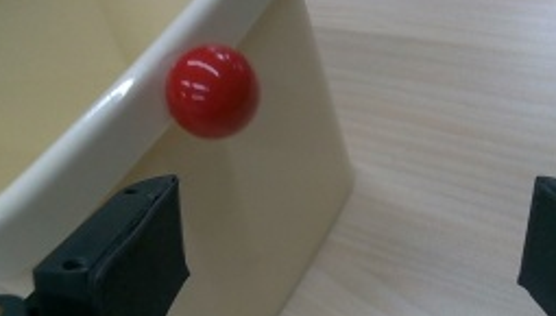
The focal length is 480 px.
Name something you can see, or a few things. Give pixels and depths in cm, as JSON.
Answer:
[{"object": "red knob", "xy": [210, 88], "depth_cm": 12.5}]

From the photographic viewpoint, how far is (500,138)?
0.818 feet

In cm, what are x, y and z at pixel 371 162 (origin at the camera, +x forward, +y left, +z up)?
(26.9, -5.4, -0.3)

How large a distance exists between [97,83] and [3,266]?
7.26 inches

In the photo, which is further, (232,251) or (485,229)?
(485,229)

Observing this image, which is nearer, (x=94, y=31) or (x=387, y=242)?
(x=387, y=242)

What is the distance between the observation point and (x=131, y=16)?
26.4cm

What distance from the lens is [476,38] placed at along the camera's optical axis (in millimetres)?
302

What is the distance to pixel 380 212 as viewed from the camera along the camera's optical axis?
24.7cm

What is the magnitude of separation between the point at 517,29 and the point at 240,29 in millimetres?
218

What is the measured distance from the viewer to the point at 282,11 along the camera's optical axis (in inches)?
6.96

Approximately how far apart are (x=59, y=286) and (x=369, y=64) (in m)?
0.28

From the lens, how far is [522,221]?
0.22 meters

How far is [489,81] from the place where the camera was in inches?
10.87

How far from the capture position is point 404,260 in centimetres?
22.5

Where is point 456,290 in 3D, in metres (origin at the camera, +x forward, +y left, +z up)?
(0.207, -0.081, -0.060)

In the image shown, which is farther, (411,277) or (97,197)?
(411,277)

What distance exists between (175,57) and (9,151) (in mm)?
161
